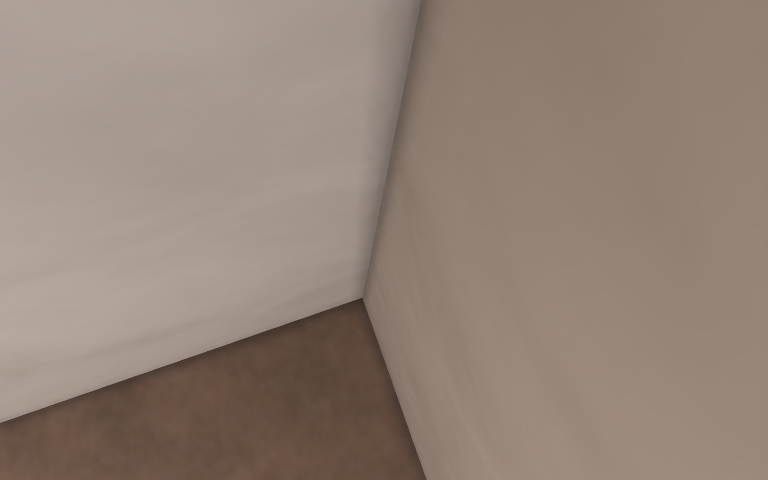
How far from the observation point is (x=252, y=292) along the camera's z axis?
4.012 feet

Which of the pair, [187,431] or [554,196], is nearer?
[554,196]

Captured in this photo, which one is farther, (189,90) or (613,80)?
(189,90)

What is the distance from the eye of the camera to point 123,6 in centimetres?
35.8

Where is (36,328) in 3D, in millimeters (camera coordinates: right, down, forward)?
(-519, 132, 930)

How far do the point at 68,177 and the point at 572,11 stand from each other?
43.5 centimetres

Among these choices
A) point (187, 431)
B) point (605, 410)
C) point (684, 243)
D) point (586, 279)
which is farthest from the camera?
point (187, 431)

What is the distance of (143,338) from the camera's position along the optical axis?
50.28 inches

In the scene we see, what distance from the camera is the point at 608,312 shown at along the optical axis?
12.96 inches

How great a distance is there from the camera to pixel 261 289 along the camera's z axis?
1.23 m

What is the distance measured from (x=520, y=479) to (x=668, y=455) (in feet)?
1.17

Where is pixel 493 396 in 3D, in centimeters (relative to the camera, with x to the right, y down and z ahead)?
(11.3, 16.1, 64.0)

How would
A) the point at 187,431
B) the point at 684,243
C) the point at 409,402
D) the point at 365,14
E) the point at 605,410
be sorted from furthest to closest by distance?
1. the point at 187,431
2. the point at 409,402
3. the point at 365,14
4. the point at 605,410
5. the point at 684,243

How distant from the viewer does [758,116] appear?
190mm

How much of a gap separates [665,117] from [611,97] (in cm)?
3.4

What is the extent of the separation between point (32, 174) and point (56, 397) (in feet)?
4.33

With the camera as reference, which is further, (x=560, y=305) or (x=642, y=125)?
(x=560, y=305)

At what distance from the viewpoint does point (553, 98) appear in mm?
312

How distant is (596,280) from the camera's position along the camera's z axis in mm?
331

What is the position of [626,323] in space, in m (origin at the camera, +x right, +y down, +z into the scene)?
(0.122, 0.042, 0.314)

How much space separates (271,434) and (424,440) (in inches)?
19.63

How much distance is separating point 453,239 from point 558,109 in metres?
0.29

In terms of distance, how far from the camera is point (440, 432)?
3.686 feet
